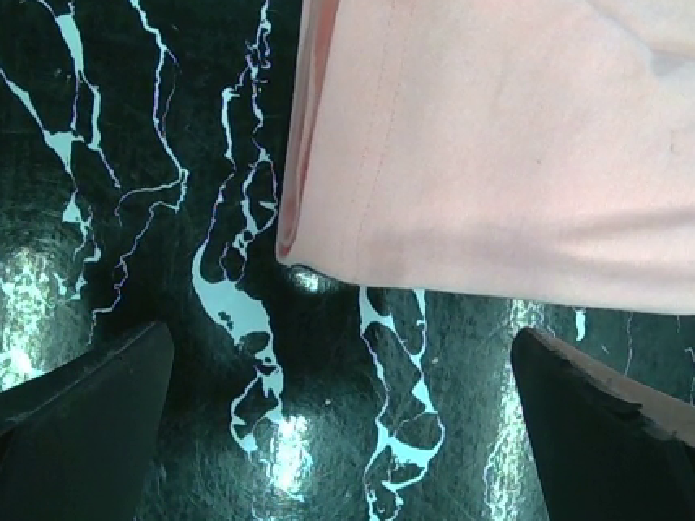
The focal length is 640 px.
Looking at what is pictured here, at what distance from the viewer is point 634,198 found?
0.225 m

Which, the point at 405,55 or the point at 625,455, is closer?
the point at 625,455

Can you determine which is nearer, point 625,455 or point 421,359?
point 625,455

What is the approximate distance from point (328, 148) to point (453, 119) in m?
0.046

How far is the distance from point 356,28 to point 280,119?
3.7cm

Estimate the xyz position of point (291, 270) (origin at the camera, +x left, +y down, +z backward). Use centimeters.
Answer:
(1.8, 0.3, -20.5)

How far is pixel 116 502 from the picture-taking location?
0.116m

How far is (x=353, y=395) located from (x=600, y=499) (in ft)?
0.386

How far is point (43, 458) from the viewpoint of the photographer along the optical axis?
88 millimetres

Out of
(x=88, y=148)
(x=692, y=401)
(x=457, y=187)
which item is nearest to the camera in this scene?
(x=88, y=148)

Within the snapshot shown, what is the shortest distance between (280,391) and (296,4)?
0.125 metres

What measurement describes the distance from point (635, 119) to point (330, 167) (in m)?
0.113

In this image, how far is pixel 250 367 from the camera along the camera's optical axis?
202 millimetres

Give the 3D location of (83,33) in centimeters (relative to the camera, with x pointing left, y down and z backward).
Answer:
(7.8, -6.7, -18.7)

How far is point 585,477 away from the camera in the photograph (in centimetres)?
10.7

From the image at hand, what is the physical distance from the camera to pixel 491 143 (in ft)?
0.706

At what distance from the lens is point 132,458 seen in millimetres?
123

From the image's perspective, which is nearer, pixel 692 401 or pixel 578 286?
pixel 578 286

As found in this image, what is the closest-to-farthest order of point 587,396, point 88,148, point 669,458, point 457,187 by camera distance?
point 669,458, point 587,396, point 88,148, point 457,187

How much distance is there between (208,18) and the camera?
0.196m

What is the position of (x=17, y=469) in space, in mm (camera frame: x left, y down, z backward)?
(43, 27, -81)

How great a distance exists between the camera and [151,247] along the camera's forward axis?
0.193 metres
